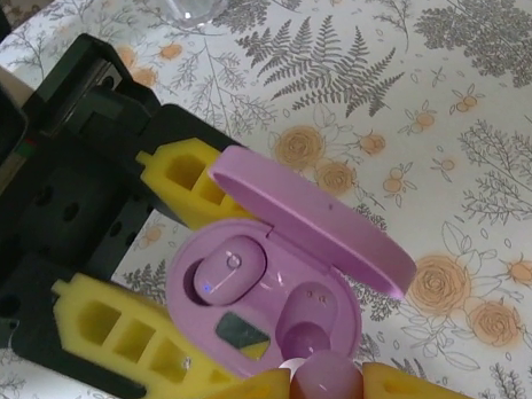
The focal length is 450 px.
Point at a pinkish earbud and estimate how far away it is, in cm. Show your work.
Location: (233, 267)
Opposite edges: (201, 298), (259, 244)
Size in pixels = √((259 - 201)² + (298 - 244)²) = 79 px
Physical size ≈ 2.2 cm
Distance = focal length · physical size / size in pixels = 450 · 2.2 / 79 = 12.5 cm
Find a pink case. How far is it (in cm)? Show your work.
Location: (299, 279)
Opposite edges: (199, 229), (360, 335)
Size in pixels = √((360 - 199)² + (335 - 229)²) = 193 px
Physical size ≈ 5.6 cm
Distance = focal length · physical size / size in pixels = 450 · 5.6 / 193 = 13.1 cm
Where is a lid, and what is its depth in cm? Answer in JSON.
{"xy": [307, 216], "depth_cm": 9.8}
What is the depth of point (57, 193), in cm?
13.5
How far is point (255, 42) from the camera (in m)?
0.406
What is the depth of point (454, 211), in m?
0.307
